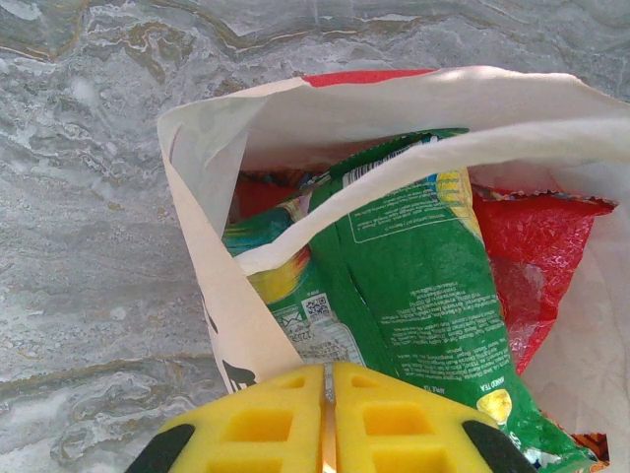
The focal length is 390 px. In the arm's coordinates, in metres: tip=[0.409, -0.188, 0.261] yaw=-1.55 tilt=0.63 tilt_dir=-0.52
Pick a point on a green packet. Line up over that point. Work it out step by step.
Green packet: pixel (413, 286)
Spot straight below the gripper: (224, 302)
Gap right in the image ≈ 0.047 m
Gap up in the image ≈ 0.021 m
Image right, in the arm's axes = (cos(yaw), sin(yaw)) = (cos(-1.55), sin(-1.55)) = (0.021, -1.000)
Image up, in the arm's axes = (-sin(yaw), cos(yaw)) = (1.000, 0.021)
Move = gap right × image right + gap up × image up = 0.047 × (0.021, -1.000) + 0.021 × (1.000, 0.021) = (0.022, -0.047) m
Target = tip + move = (0.409, -0.188) + (0.022, -0.047) = (0.431, -0.235) m
Distance to move = √(0.022² + (-0.047)²) = 0.052 m
Lined up before moving (within 0.02 m)? 0.052 ≥ 0.02, so no
